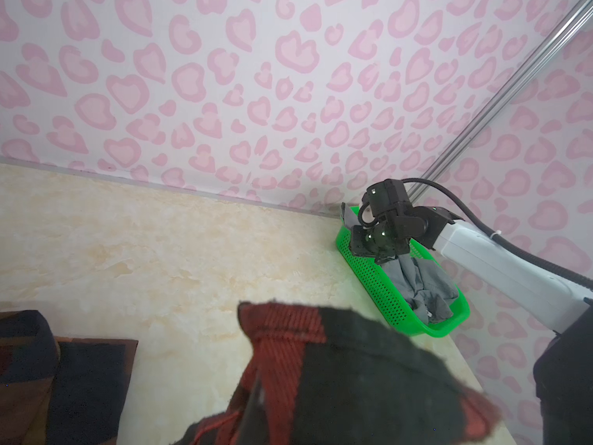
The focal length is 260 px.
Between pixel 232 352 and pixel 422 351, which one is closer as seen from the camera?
pixel 422 351

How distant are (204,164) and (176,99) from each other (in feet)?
0.528

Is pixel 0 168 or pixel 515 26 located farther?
pixel 515 26

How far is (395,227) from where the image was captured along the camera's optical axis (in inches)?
20.33

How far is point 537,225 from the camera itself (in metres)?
0.710

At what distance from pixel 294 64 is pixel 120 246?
49.8 centimetres

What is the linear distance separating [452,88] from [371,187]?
404mm

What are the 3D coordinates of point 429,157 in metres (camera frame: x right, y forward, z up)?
(0.431, 0.892, 0.197)

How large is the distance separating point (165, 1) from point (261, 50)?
18.1 centimetres

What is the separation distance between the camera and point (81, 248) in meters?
0.441

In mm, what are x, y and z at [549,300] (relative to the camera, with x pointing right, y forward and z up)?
(320, 359, -92)

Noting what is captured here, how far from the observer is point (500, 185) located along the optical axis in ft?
2.567

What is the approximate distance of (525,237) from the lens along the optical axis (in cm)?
72.6

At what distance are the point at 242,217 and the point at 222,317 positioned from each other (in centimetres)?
27.3

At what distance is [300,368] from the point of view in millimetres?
65

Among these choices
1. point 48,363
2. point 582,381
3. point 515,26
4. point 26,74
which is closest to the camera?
point 48,363

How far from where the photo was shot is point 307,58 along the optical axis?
1.856ft

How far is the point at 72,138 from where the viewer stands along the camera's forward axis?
51.6cm

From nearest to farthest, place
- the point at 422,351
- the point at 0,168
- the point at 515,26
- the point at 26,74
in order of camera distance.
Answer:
the point at 422,351
the point at 26,74
the point at 0,168
the point at 515,26

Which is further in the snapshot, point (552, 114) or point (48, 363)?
point (552, 114)

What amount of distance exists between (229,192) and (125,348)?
0.453 m

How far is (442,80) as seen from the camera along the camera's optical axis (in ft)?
2.314

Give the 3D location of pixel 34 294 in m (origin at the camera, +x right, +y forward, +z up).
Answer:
(-0.398, 0.367, -0.102)
